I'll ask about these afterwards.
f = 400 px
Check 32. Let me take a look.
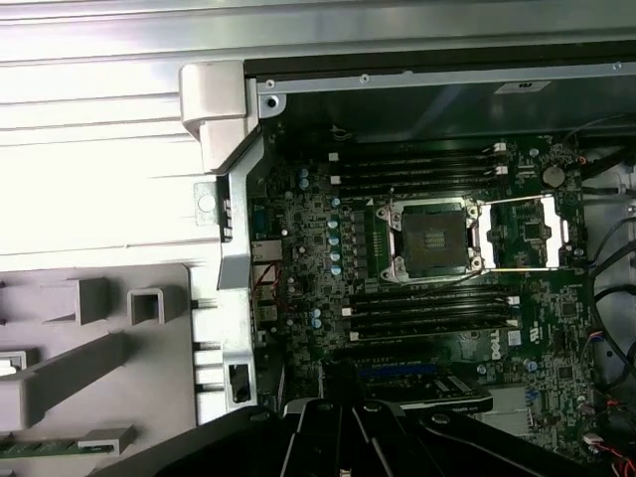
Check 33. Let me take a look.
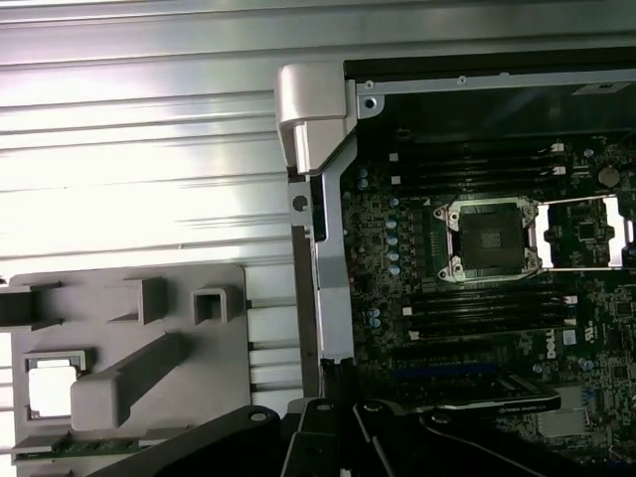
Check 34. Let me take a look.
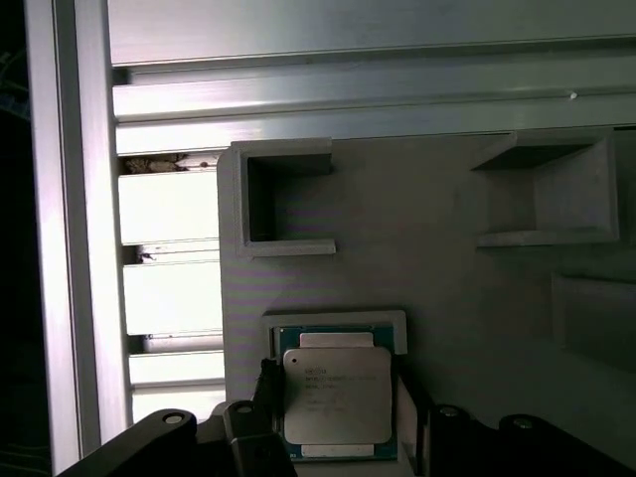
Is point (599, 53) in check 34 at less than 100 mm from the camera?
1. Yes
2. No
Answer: 2.
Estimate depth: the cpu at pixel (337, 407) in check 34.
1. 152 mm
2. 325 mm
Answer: 1.
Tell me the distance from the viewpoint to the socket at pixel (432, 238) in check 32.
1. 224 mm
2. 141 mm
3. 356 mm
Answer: 3.
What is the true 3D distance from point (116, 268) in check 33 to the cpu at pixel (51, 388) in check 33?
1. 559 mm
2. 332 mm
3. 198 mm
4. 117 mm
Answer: 4.
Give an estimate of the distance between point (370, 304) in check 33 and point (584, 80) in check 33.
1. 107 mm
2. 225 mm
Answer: 2.
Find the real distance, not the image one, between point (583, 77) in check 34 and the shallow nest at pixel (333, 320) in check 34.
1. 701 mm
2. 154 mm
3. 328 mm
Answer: 2.
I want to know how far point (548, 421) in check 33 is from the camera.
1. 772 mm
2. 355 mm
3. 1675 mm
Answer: 2.
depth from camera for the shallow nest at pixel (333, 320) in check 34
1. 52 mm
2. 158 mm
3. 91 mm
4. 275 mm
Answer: 2.
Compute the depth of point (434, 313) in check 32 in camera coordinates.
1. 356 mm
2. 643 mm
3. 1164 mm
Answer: 1.
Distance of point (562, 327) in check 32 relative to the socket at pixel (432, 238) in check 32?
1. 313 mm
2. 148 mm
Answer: 2.
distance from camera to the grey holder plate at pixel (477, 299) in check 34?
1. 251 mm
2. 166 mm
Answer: 2.
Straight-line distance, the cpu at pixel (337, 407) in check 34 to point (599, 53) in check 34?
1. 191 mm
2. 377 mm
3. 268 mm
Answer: 1.
